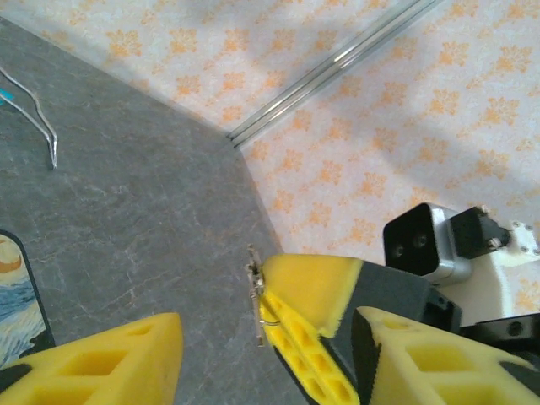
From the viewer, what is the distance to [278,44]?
631 millimetres

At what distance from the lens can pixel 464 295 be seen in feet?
0.550

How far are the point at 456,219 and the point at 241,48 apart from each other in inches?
21.29

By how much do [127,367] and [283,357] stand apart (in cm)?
9.0

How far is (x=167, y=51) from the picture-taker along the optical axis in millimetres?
549

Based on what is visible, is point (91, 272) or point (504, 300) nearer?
point (504, 300)

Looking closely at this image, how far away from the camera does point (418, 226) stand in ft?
0.604

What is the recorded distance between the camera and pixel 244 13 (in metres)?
0.546

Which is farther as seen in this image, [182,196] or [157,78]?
[157,78]

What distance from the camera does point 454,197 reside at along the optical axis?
22.99 inches

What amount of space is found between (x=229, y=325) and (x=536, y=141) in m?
0.565

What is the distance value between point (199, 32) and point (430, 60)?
0.438 meters

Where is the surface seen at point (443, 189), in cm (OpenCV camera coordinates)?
(32.0, -2.5, 59.4)

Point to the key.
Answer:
(253, 290)

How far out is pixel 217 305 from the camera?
429 millimetres

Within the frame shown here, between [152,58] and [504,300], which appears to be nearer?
[504,300]

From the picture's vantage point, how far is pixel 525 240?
16.9 cm

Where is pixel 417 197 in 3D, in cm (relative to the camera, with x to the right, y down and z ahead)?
(28.0, -1.2, 61.2)
